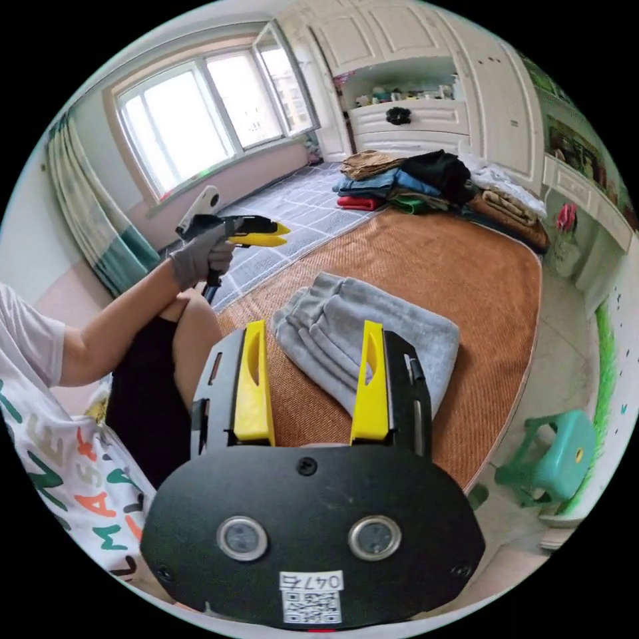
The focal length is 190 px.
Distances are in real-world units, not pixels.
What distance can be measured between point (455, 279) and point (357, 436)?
477 mm

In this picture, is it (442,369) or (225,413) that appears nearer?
(225,413)

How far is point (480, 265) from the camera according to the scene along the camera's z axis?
1.270ft

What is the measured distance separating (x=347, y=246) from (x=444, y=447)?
1.861 ft

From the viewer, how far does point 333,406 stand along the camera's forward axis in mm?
279

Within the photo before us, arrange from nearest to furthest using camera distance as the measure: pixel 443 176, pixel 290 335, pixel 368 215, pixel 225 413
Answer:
pixel 225 413, pixel 290 335, pixel 443 176, pixel 368 215

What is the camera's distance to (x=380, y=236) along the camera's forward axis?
56.3 centimetres

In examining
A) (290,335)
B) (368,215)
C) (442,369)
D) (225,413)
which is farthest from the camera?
(368,215)

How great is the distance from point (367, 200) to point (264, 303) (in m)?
0.63

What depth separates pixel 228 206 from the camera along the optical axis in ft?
4.86

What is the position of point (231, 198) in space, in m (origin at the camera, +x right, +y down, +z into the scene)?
(-0.859, -1.223, 1.466)

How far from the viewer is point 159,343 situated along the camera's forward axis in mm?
240

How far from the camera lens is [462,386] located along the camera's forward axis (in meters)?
0.24

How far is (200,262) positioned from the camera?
27.7 cm

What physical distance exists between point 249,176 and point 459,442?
7.342ft

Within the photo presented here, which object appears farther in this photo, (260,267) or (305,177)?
(305,177)

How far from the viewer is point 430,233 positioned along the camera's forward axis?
0.52 meters

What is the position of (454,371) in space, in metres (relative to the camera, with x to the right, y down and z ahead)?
(0.228, 0.082, 0.259)

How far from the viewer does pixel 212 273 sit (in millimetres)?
298

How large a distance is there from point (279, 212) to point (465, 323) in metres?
1.07

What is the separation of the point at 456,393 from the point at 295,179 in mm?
2041

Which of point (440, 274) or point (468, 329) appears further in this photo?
point (440, 274)

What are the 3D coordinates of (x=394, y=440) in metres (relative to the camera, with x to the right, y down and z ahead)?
(0.027, 0.042, 0.056)
